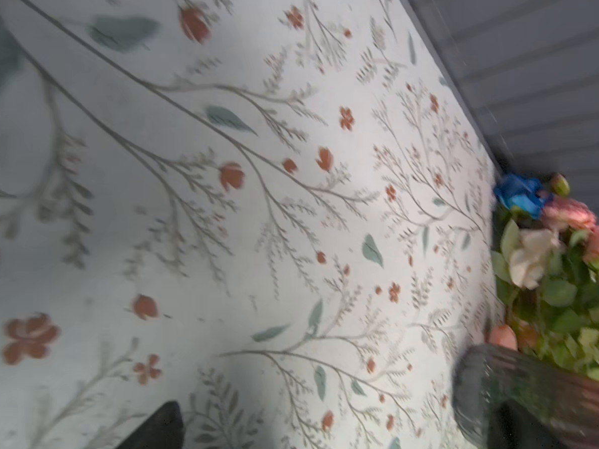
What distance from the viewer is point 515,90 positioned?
1.292 feet

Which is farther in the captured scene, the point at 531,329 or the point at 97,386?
the point at 531,329

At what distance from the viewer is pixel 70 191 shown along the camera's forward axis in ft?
0.48

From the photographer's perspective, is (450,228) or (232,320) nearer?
(232,320)

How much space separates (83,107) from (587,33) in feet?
1.42

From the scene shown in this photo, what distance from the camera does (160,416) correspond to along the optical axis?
90 millimetres

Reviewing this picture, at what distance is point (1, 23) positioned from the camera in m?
0.14

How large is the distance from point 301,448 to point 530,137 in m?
0.47

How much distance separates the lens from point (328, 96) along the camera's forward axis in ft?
0.80

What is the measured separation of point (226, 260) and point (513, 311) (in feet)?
1.38

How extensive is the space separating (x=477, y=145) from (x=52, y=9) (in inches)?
16.87

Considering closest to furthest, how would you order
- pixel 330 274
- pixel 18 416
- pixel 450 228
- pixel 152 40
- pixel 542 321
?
pixel 18 416 → pixel 152 40 → pixel 330 274 → pixel 450 228 → pixel 542 321

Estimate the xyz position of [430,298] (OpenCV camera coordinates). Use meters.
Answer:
(0.133, 0.070, 0.325)

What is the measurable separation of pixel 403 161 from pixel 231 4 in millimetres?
182

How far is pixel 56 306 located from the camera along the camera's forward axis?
14.3cm

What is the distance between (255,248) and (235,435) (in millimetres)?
95

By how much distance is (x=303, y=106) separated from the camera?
0.23 metres

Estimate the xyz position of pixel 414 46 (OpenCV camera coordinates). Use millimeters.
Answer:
(115, -164, 323)

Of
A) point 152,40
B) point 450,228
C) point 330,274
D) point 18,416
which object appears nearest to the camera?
point 18,416

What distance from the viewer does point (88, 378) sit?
0.487 feet

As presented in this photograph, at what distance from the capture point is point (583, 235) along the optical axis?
0.40 m

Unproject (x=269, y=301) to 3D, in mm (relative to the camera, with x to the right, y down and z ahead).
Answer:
(-16, 43, 205)

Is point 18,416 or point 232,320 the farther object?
point 232,320
